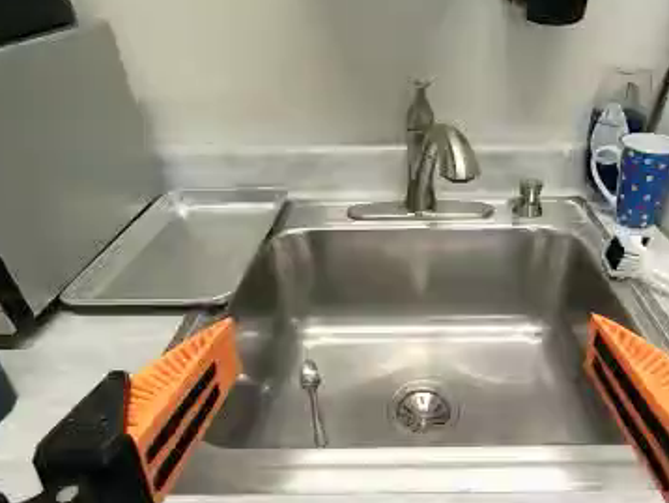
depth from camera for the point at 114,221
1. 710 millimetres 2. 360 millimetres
1
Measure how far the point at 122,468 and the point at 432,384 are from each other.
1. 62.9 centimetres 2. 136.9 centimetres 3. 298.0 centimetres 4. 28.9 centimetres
1
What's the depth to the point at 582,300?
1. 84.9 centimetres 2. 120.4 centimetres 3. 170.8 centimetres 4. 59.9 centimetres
4
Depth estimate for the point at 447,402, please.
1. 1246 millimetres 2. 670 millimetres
2
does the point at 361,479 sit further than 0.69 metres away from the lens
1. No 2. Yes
1
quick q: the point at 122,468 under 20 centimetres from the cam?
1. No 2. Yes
2
